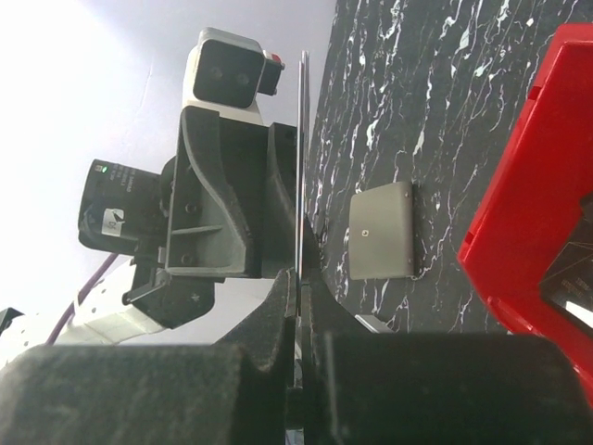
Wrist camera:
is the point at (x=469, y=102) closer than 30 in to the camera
yep
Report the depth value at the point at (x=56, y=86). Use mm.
719 mm
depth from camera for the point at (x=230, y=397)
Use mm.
32 mm
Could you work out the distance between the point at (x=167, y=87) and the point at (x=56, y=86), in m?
0.188 m
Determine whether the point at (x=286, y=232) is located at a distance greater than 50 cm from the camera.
nope
